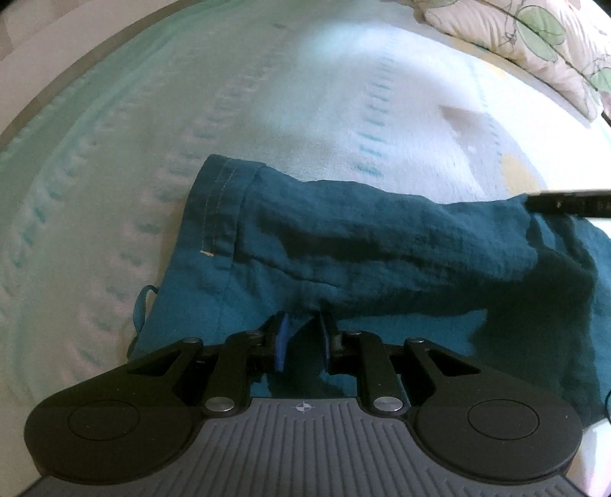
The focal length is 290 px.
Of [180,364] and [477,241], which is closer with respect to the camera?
[180,364]

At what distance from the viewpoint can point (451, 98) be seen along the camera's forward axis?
287 millimetres

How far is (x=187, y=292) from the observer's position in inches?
5.40

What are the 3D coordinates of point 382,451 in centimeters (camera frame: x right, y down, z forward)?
(1.6, 3.8, 4.6)

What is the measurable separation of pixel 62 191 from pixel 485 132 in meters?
0.457

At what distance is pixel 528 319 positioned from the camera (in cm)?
14.5

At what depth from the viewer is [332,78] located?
277 mm

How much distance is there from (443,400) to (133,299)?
170mm

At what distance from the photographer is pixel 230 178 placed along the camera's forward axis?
0.508ft

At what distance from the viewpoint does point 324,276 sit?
0.477 ft

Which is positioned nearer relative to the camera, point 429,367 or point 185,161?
point 429,367

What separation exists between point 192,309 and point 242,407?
8.4cm

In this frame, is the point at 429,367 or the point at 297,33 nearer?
the point at 429,367

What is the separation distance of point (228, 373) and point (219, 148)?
7.58 inches

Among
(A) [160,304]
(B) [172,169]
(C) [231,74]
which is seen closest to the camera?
(A) [160,304]

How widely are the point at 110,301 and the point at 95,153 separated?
0.162m

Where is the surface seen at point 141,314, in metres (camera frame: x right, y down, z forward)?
(-0.094, 0.031, 0.150)

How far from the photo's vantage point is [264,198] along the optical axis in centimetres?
14.8

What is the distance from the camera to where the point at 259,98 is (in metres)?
0.249

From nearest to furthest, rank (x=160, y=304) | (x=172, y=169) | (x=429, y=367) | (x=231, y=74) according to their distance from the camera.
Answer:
(x=429, y=367)
(x=160, y=304)
(x=172, y=169)
(x=231, y=74)

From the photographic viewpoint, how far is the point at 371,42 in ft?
1.148

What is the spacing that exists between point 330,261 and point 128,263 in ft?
0.430

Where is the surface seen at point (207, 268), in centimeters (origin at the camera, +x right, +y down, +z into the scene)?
(-4.8, 0.4, 14.3)
